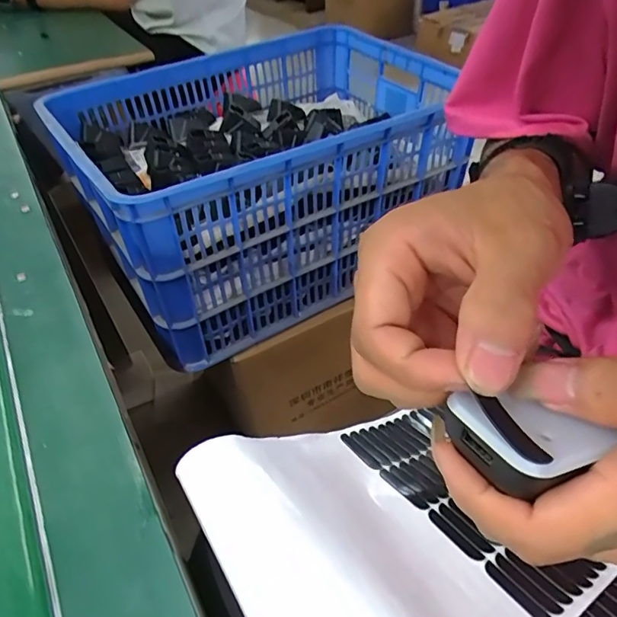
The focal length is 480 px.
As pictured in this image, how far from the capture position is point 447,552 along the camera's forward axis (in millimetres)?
260

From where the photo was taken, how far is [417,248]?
0.595 feet

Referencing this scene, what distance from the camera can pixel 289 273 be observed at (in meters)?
0.721

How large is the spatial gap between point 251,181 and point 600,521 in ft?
1.688

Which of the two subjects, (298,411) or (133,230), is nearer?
(133,230)

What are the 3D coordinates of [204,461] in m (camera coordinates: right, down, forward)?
(-0.058, 0.085, 0.267)

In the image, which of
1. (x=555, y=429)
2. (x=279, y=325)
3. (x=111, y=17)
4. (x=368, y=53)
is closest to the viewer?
(x=555, y=429)

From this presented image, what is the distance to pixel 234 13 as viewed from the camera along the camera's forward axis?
1.345m

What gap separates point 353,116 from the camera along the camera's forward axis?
0.913 metres

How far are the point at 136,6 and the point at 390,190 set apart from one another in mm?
848

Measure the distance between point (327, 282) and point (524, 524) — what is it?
0.656 metres

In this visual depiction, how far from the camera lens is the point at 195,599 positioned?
8.56 inches

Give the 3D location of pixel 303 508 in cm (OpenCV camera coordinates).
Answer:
(-0.3, 10.5, 25.3)

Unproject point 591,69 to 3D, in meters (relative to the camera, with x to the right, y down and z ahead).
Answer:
(0.179, -0.151, 0.305)

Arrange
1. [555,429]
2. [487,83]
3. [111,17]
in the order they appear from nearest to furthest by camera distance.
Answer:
[555,429] < [487,83] < [111,17]

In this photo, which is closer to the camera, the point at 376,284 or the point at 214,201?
the point at 376,284

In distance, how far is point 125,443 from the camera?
27.9cm

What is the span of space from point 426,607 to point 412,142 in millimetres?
631

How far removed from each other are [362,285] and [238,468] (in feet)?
0.459

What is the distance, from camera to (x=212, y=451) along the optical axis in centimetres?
27.2

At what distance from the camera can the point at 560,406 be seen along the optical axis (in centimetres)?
16.4

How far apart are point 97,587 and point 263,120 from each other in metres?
0.787

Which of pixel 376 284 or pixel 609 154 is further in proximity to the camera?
pixel 609 154
